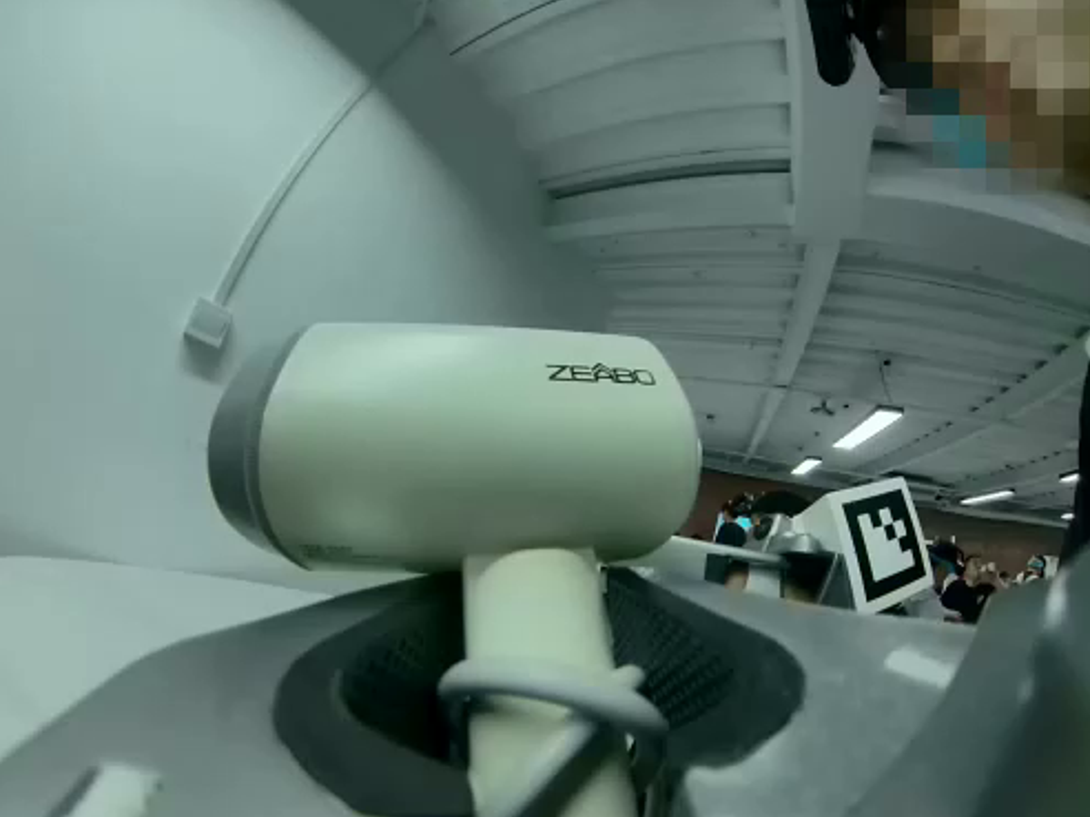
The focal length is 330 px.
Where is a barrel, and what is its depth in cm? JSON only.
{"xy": [466, 448], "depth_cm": 8.5}
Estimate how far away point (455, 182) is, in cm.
103.8
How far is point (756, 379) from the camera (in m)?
2.514
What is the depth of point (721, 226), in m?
1.161
